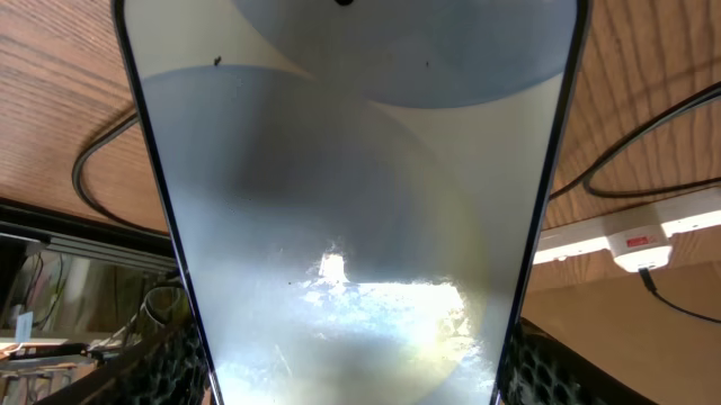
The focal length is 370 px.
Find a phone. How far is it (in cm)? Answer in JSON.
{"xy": [352, 119], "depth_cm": 6.6}
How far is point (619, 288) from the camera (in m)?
0.716
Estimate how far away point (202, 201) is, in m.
0.073
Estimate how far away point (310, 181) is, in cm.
7.1
